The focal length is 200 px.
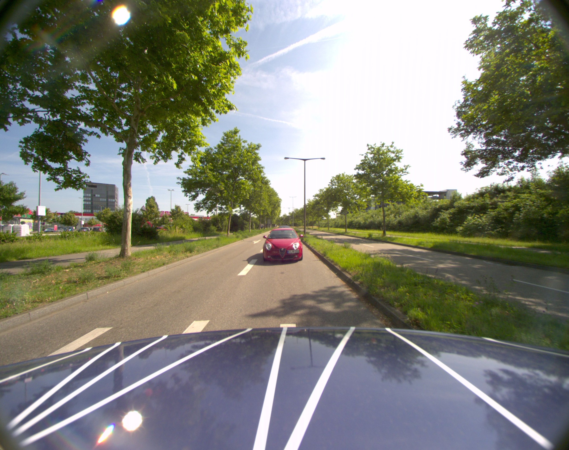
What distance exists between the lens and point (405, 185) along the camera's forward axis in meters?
20.5

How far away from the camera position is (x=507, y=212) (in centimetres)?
2114

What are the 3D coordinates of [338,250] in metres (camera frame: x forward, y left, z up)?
(10.38, -2.76, -1.19)

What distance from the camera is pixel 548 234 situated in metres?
16.9

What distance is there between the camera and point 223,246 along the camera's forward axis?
49.8 ft

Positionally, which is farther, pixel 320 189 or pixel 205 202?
pixel 320 189

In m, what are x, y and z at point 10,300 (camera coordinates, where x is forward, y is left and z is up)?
(4.01, 5.53, -1.46)

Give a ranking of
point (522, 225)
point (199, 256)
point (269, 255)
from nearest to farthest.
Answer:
point (269, 255)
point (199, 256)
point (522, 225)

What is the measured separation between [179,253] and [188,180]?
14.5m

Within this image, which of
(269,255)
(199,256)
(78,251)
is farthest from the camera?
(78,251)

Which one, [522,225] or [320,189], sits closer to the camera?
[522,225]

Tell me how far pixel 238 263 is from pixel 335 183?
3122cm

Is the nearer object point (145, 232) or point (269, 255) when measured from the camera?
point (269, 255)

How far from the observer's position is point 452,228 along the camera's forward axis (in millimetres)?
26871

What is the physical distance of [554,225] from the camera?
17133 mm

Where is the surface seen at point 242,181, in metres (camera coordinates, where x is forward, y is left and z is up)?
(23.67, 5.09, 5.43)

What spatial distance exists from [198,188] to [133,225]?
6.74m

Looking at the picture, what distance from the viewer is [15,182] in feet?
84.6

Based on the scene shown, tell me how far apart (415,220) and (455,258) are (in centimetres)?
2649

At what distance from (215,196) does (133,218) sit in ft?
25.4

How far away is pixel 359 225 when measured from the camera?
5883 centimetres

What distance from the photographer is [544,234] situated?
17532mm

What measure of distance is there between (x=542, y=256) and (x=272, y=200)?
45.4 metres
